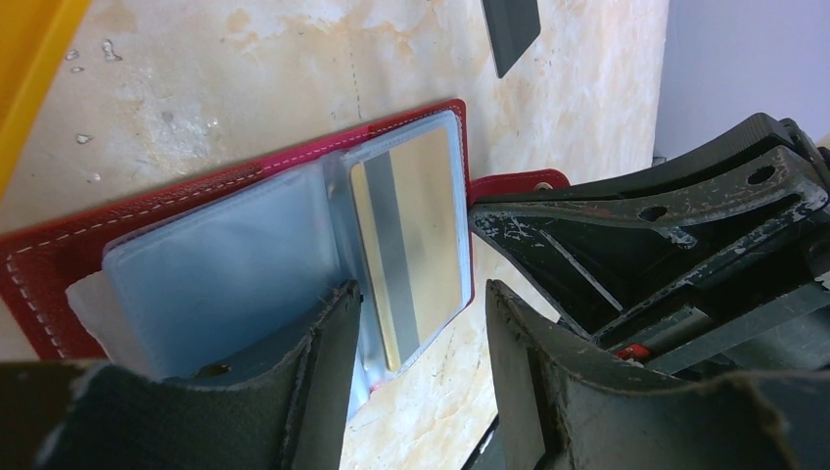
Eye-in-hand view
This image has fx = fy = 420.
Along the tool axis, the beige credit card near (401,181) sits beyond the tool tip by 3.1 cm.
